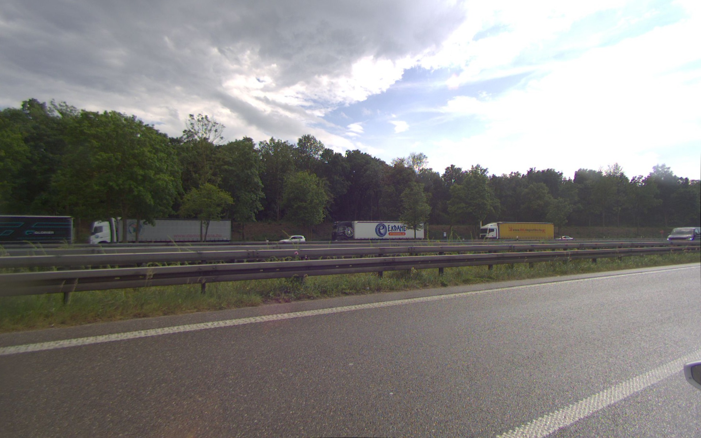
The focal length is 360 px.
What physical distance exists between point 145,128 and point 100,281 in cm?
3119

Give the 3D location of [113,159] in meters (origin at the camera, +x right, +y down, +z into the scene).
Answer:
(-19.56, -4.88, 29.32)

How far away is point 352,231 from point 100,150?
37780mm

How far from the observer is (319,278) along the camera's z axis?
25.8ft

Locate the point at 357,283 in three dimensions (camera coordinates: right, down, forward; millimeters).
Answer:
(107, 1275, 7762)

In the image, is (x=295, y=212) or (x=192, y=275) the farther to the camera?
(x=295, y=212)

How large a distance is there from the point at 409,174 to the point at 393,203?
6.59 metres

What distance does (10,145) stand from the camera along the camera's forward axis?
28999 mm

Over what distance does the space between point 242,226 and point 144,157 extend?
33.0m

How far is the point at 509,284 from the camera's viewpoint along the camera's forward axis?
9563 millimetres

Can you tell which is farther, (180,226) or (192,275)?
(180,226)

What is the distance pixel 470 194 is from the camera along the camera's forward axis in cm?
5156

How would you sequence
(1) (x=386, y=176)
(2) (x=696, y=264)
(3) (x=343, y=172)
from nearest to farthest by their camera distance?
(2) (x=696, y=264), (1) (x=386, y=176), (3) (x=343, y=172)

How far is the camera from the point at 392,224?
62683mm

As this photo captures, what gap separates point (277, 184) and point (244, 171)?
551 inches

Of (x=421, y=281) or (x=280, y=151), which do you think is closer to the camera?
(x=421, y=281)

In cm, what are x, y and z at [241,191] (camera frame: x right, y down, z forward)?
(-1834, -476, 5882)

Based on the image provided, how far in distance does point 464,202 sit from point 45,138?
5767 cm

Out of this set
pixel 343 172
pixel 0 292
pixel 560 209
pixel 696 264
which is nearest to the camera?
pixel 0 292

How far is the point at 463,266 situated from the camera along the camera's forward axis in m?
10.1

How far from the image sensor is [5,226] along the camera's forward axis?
132 feet

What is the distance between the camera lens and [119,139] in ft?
100

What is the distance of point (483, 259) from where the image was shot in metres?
10.1
